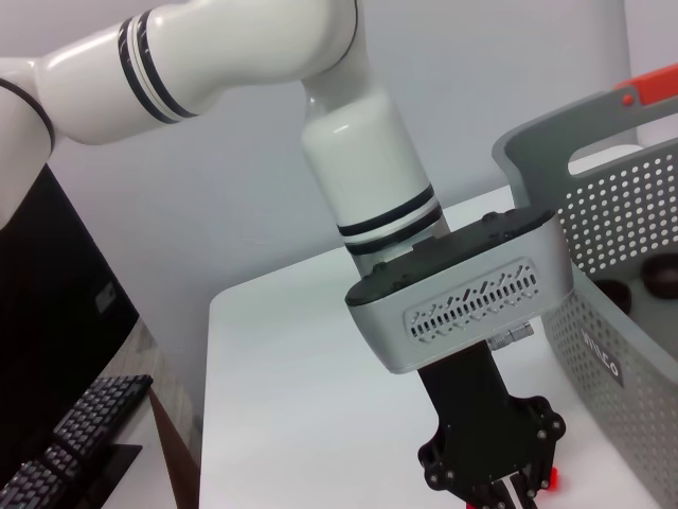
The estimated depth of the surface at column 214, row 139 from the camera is 77.9 cm.
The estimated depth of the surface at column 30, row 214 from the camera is 86.6 cm.
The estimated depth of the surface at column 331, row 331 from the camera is 69.6 cm.
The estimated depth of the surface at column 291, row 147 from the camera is 79.6 cm.
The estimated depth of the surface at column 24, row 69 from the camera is 38.3 cm.
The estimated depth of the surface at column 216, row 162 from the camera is 79.4 cm.
